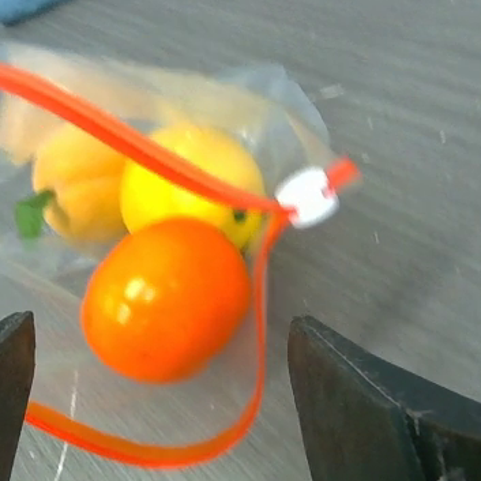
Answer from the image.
1. Moving sideways at a steady speed, the orange fruit at <166, 300> would exit the picture slowest by heading which way, left or right?
right
2. Printing this photo line by line beginning at the top, would the orange fruit at <166, 300> start printing earlier than the yellow fruit at <224, 164>?
no
